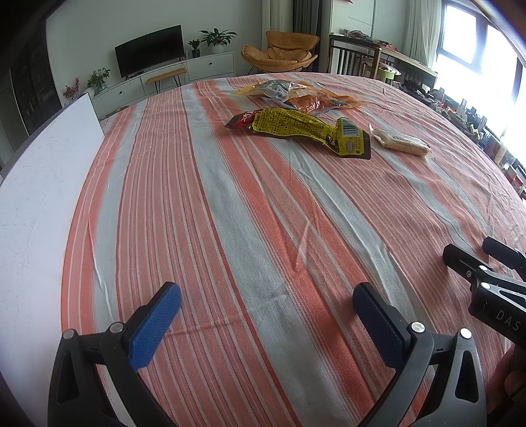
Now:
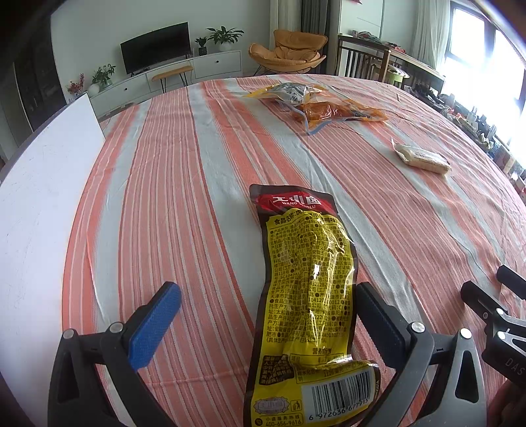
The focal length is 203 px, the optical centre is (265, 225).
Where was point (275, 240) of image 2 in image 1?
moved
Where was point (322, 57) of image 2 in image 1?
[313, 56]
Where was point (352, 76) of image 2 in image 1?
[343, 74]
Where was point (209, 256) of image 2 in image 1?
[197, 222]
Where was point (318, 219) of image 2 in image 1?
moved
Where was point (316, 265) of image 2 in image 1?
moved
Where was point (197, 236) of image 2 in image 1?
[188, 208]
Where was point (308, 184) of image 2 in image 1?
[287, 164]
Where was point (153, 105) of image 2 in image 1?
[149, 105]
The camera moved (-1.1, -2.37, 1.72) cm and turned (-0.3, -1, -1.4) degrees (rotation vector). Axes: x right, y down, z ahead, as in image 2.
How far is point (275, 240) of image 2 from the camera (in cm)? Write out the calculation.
Same point in image 1: it moved, so can't triangulate
Estimated depth ≈ 12.4 cm
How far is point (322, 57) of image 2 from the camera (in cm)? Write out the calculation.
Same point in image 1: (313, 56)
Lens distortion: too large to triangulate
Estimated depth ≈ 130.8 cm
